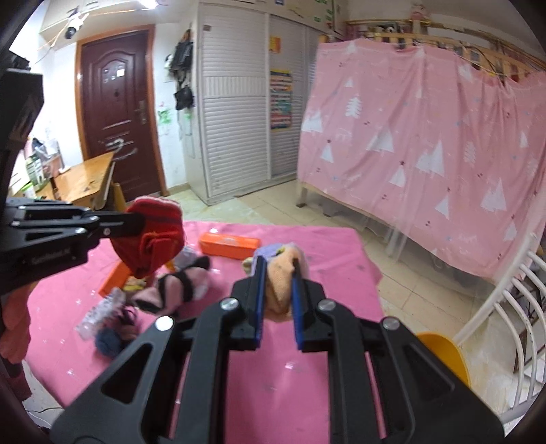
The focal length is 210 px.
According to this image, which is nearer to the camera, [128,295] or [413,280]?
[128,295]

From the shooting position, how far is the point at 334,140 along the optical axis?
1.484m

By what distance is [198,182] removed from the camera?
201.7cm

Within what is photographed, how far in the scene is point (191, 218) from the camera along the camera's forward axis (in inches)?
70.86

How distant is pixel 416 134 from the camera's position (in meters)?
1.043

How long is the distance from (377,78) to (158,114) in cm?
206.8

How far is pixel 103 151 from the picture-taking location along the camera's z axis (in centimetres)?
155.2

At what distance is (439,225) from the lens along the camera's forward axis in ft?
3.283

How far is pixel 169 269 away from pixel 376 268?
1.252ft

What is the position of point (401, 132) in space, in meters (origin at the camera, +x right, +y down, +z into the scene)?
(0.812, -0.538, 1.115)

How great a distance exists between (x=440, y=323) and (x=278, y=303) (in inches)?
52.34

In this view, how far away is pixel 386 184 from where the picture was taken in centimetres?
127.1

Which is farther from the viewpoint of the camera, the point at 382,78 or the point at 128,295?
the point at 382,78

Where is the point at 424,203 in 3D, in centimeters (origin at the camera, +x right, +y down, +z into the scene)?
(92.0, -7.4, 107.3)

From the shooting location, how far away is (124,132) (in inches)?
64.73

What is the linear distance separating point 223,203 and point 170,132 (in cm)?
101.0

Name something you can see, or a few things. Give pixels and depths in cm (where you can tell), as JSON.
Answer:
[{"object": "white chair", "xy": [511, 300]}, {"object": "clear wrapper", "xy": [101, 312]}, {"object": "orange box", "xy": [229, 244], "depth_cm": 29.2}, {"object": "yellow bin", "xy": [443, 355]}]
